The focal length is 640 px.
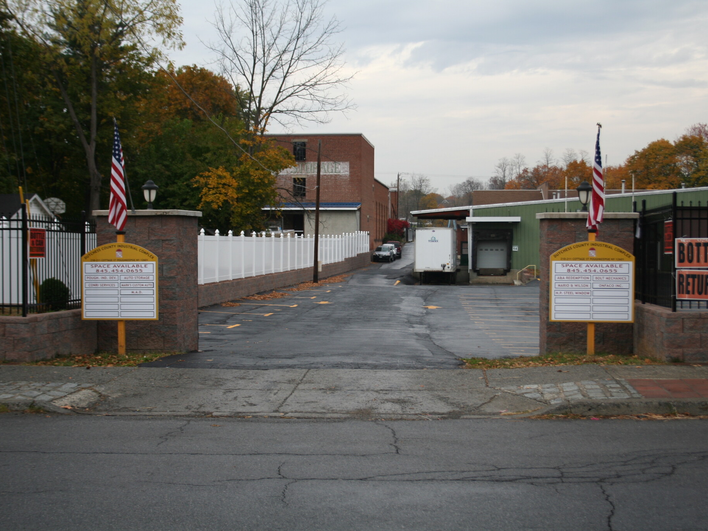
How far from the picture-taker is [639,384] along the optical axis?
26.7 feet

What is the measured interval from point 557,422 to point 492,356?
185 inches

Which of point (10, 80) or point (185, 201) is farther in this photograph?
point (185, 201)

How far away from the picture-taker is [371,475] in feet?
17.7

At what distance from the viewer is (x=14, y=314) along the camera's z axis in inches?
413

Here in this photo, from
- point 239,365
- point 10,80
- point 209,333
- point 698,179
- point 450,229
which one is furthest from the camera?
point 698,179

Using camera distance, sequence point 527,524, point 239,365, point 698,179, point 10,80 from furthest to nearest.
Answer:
point 698,179
point 10,80
point 239,365
point 527,524

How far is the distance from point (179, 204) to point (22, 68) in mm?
12479

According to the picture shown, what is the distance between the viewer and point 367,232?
66.1m

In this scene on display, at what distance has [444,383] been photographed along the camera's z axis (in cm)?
907

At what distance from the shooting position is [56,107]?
128ft

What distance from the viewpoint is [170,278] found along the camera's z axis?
11.1m

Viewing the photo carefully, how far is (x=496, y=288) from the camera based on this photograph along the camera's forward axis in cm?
3518

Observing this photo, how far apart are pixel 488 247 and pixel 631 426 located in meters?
36.0

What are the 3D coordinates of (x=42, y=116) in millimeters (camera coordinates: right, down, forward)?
(-18325, -8768, 37857)

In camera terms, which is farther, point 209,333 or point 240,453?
point 209,333

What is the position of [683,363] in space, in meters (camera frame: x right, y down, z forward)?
(4.76, 1.42, 9.21)

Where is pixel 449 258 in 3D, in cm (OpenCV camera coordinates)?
(599, -44, 4010)

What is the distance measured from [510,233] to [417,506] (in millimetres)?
38804

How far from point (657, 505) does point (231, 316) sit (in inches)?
631

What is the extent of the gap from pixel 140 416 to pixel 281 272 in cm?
2510

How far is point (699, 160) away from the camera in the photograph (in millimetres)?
70900

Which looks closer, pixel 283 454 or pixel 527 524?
pixel 527 524
